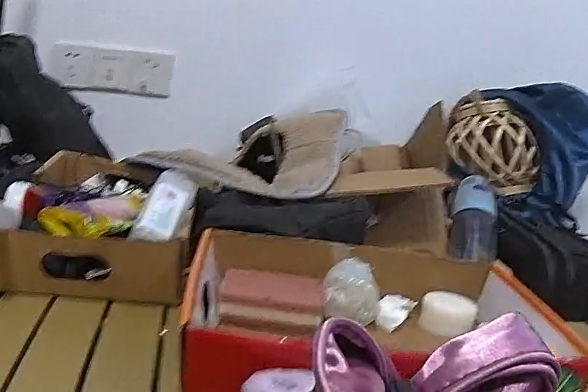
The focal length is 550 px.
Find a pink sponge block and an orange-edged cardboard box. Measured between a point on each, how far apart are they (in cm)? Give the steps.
Pink sponge block: pixel (251, 287), depth: about 51.9 cm
Orange-edged cardboard box: pixel (219, 357), depth: about 35.0 cm
Difference in the image plane: about 4.0 cm
Depth difference = 51.9 - 35.0 = 16.9 cm
Total distance = sqrt(difference in the image plane^2 + depth difference^2) = sqrt(4.0^2 + 16.9^2) = 17.4 cm
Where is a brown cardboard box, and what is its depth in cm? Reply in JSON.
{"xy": [141, 270], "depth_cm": 49.5}
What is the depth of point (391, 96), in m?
1.104
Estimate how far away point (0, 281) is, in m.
0.455
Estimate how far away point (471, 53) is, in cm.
111.4
